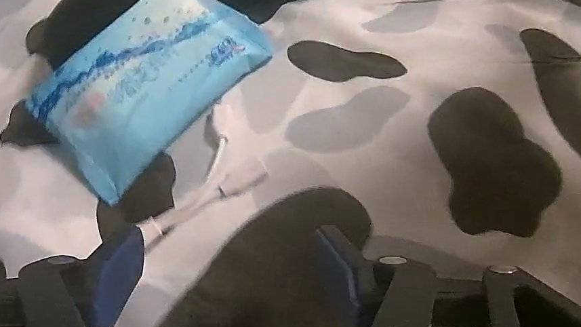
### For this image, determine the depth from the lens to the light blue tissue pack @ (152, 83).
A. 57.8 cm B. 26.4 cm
B.

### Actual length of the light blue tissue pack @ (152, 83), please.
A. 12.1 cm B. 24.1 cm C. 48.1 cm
A.

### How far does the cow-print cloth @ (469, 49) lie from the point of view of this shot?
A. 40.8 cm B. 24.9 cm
B.

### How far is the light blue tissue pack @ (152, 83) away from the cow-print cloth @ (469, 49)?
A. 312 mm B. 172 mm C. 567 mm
B.

